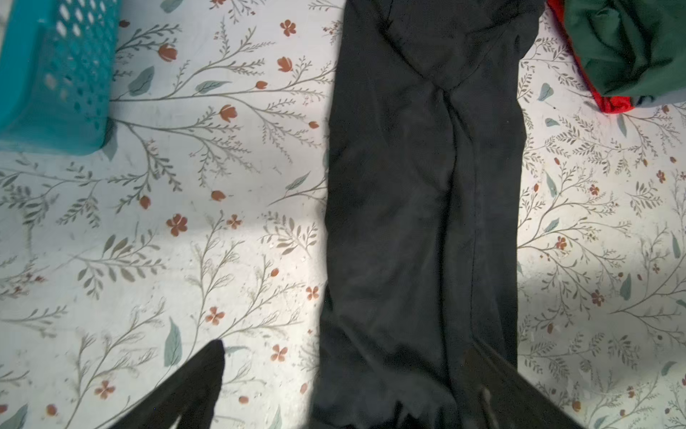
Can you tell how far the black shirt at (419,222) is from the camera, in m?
0.23 metres

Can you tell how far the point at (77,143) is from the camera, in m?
0.17 metres

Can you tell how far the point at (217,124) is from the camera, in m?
0.22 metres

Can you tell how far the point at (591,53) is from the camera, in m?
0.31 metres

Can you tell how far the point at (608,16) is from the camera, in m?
0.28 metres

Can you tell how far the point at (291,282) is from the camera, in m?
0.22 metres

